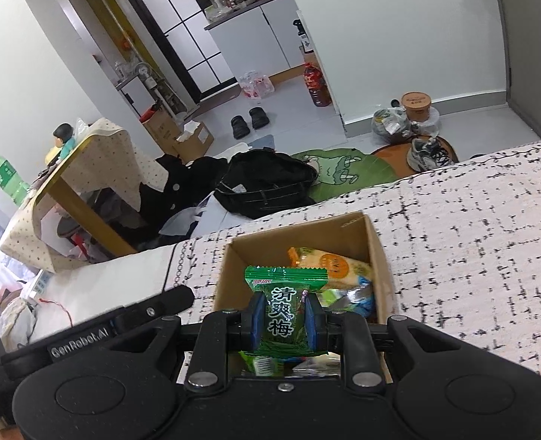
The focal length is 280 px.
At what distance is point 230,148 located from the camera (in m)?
1.71

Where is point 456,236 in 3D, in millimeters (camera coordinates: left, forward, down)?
(-217, 275, 18)

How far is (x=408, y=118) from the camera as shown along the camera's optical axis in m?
1.04

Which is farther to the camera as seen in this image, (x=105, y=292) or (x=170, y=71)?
(x=170, y=71)

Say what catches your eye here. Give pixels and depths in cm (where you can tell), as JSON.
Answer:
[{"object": "box", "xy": [380, 254]}, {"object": "dotted cloth", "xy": [87, 167], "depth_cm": 99.9}, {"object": "green plum-candy packet", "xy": [283, 310], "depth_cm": 13.0}, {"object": "orange-and-cream packet", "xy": [330, 265]}]

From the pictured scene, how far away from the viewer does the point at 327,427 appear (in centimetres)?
4.1

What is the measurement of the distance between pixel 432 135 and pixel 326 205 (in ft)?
3.12

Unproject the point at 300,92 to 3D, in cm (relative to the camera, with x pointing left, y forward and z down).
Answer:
(-20.7, 188.1, -92.6)

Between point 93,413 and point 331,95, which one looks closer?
point 93,413

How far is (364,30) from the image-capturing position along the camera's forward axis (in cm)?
93.5

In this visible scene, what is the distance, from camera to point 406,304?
263 millimetres

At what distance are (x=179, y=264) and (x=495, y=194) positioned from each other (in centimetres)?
51.0

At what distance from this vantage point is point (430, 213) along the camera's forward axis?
30.8 cm

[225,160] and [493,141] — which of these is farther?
[225,160]

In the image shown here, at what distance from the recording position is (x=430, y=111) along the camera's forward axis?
3.388 feet

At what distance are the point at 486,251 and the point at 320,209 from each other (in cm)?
23.6

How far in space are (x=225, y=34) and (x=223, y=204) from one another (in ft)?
5.79

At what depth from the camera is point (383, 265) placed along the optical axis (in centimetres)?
24.8
